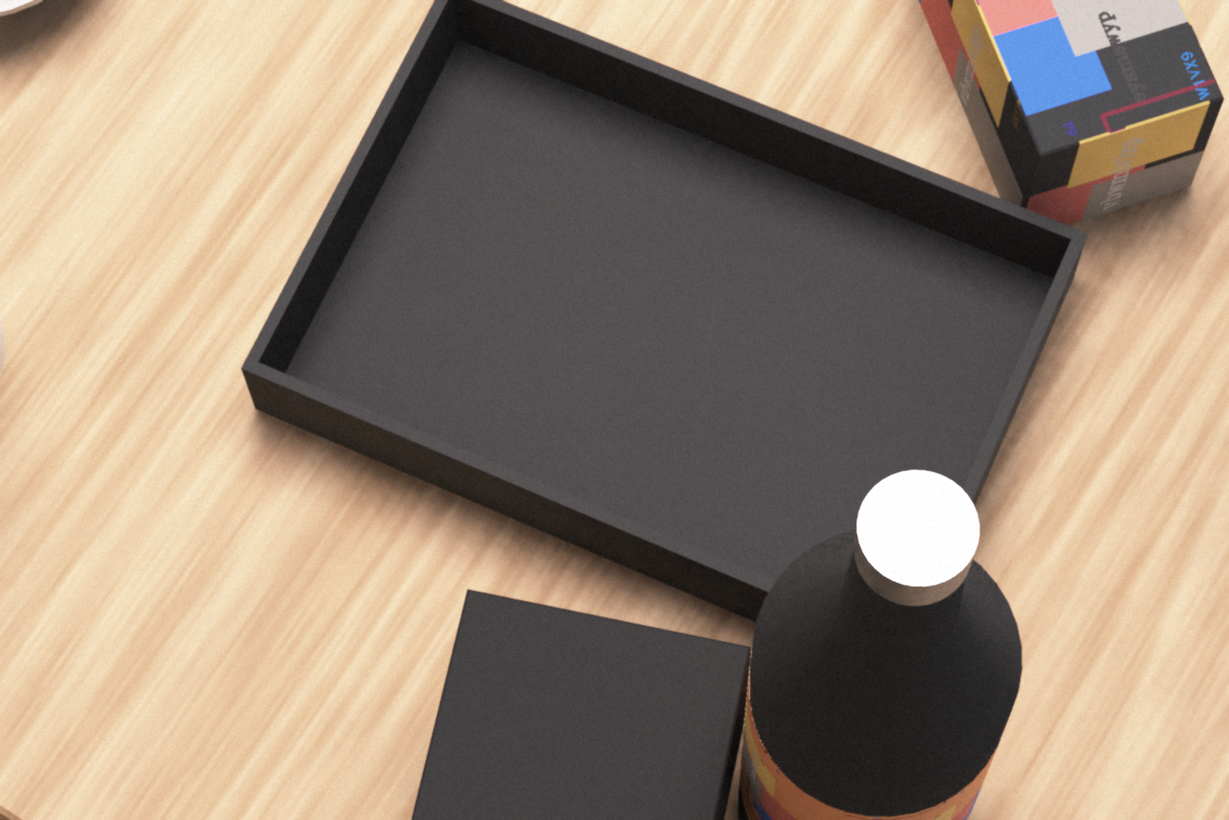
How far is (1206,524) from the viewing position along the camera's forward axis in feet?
3.564

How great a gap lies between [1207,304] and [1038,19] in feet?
0.407

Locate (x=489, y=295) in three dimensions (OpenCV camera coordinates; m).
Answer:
(-0.045, -0.041, 1.117)

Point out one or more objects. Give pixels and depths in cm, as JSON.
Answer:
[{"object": "tray", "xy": [651, 306], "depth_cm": 111.5}]

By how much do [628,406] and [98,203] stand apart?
209 millimetres

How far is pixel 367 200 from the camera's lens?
1121mm

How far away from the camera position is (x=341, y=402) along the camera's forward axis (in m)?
1.064

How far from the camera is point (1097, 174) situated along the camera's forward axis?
1.089 meters

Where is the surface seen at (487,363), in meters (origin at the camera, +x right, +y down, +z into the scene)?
(-0.045, -0.017, 1.108)

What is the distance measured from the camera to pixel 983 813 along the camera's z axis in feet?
3.452

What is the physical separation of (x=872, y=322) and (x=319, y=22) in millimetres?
235

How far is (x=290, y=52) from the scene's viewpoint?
115.5 centimetres

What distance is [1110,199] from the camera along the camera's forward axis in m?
1.116

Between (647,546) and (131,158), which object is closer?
(647,546)

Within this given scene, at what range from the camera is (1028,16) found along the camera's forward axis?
3.524ft

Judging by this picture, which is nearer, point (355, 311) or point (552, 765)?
point (552, 765)

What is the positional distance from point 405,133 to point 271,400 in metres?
0.116

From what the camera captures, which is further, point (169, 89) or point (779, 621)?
point (169, 89)
